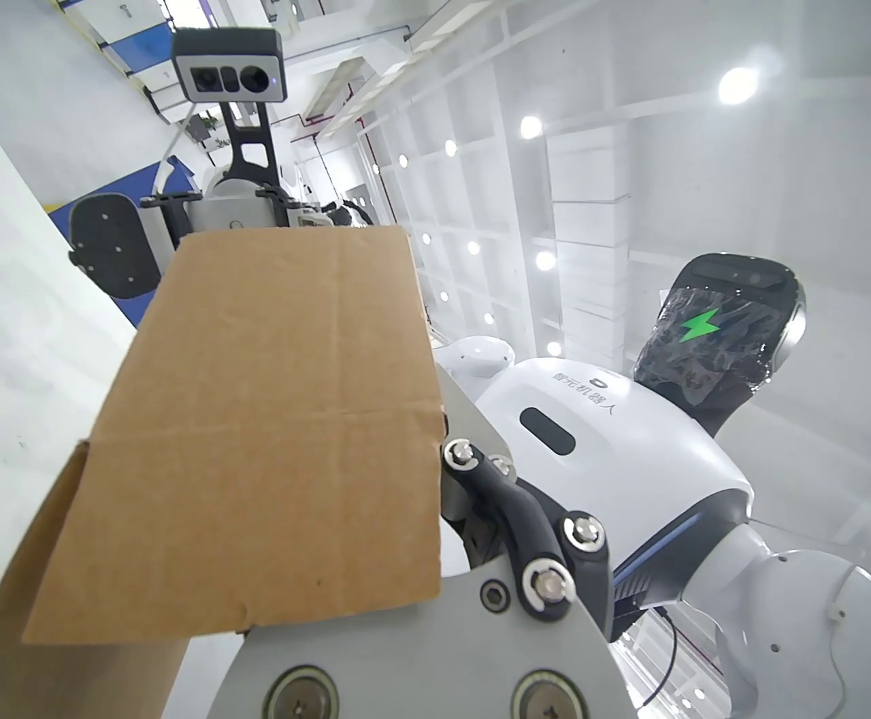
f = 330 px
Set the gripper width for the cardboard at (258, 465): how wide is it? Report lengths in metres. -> 0.070
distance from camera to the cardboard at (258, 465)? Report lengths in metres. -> 0.060
